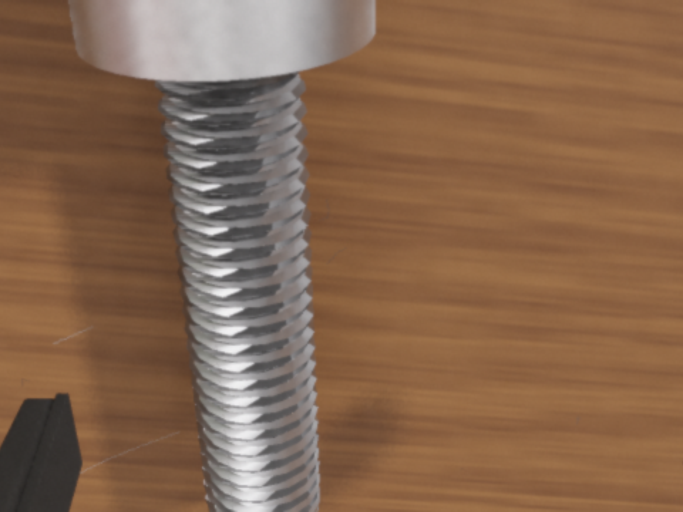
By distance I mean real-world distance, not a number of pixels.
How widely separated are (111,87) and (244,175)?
0.033 m

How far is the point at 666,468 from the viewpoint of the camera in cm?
18.5

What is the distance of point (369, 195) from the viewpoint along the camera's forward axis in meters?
0.148

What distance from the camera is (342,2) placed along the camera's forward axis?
0.330ft

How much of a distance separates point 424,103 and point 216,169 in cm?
4.2

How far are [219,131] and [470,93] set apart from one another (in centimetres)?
4.7

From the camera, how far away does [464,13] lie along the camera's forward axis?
13.5 centimetres

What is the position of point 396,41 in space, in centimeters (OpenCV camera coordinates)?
(0.8, -3.3, 13.6)

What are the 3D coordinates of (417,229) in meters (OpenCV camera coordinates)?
(0.013, -0.004, 0.152)

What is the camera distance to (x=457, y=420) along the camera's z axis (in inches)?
6.85

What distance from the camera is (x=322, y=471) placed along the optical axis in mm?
177

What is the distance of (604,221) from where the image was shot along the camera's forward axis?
0.155 metres

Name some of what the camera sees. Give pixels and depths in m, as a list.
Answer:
- bolt (238, 216): 0.118 m

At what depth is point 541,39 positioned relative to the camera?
0.138 meters

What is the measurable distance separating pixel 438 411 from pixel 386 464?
1.6 centimetres
